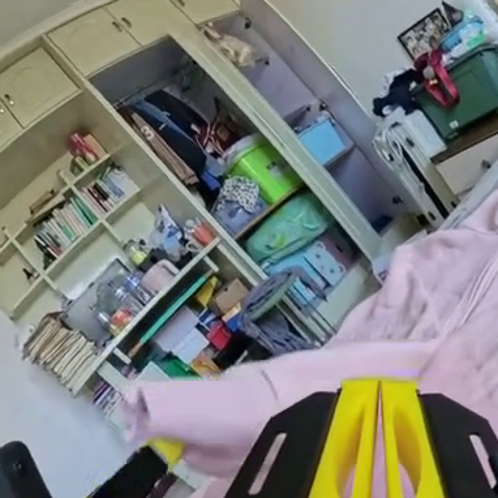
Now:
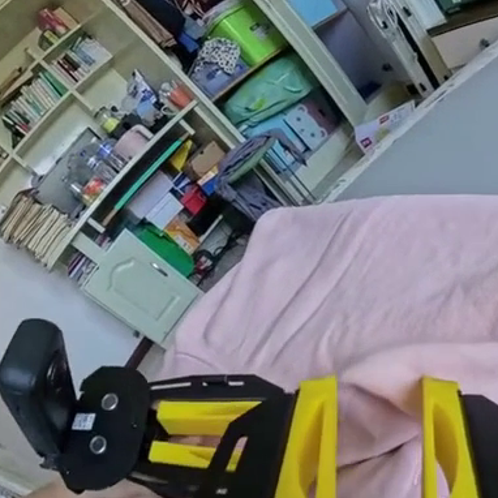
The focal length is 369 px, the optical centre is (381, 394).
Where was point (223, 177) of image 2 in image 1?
[246, 314]
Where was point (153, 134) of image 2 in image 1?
[178, 270]
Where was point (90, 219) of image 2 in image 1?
[116, 349]
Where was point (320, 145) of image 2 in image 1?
[339, 280]
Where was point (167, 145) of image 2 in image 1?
[192, 280]
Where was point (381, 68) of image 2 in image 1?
[391, 201]
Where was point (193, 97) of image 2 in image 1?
[216, 234]
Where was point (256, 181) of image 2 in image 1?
[279, 318]
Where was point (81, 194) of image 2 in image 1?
[108, 324]
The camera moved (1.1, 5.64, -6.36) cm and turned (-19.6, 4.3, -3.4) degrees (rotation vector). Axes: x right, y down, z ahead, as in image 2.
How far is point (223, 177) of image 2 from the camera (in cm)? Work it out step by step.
Same point in image 1: (246, 314)
Lens distortion: too large to triangulate
Depth by eye ≈ 158.1 cm
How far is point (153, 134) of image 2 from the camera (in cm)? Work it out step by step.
Same point in image 1: (178, 270)
Lens distortion: too large to triangulate
Depth by eye ≈ 159.4 cm
